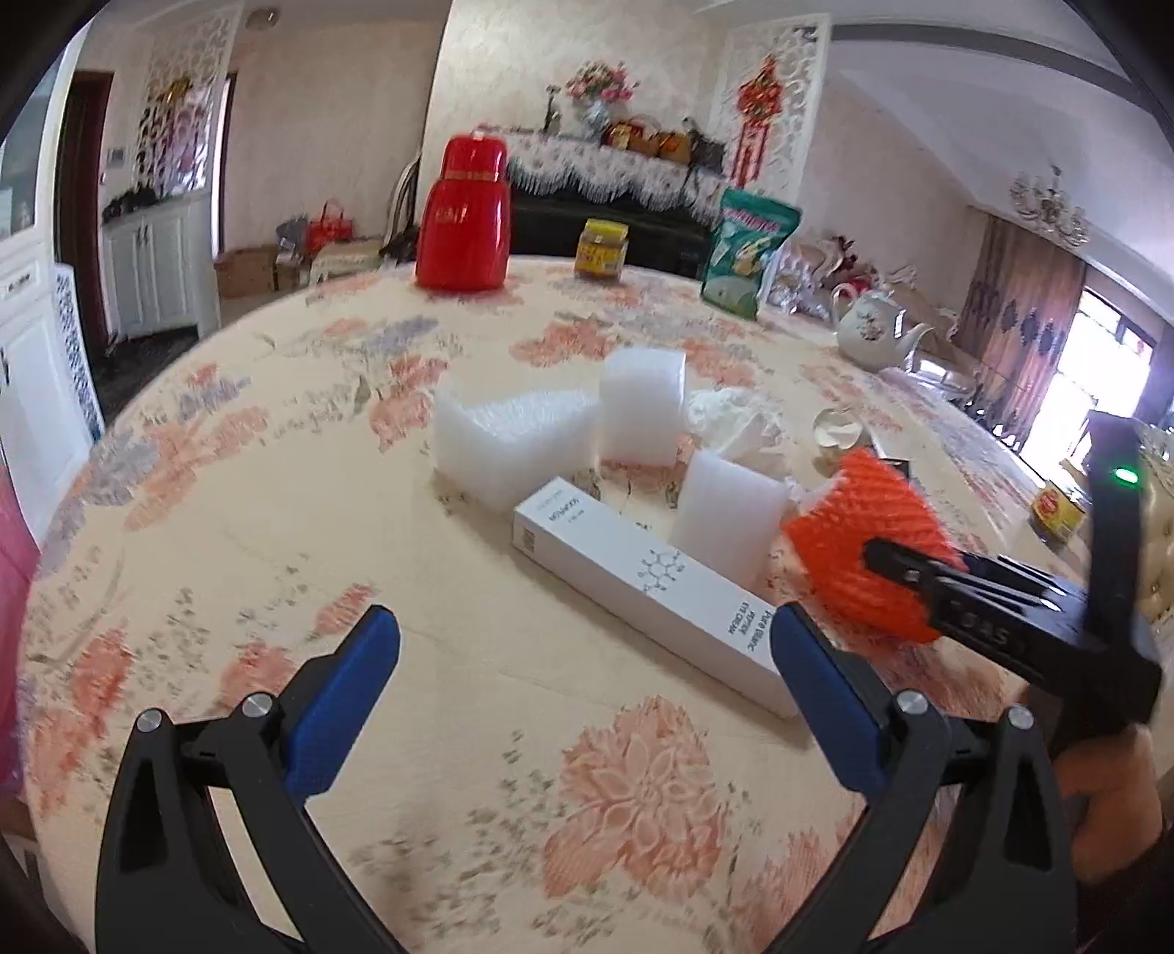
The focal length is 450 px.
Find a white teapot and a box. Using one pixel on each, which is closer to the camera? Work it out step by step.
White teapot: pixel (870, 336), depth: about 65.2 cm
Box: pixel (670, 597), depth: about 18.1 cm
Compare the depths: 18.1 < 65.2
Answer: box
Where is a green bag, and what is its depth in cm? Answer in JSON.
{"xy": [756, 227], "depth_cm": 67.5}
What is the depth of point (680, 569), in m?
0.192
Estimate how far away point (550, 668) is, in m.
0.172
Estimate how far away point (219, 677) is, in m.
0.126
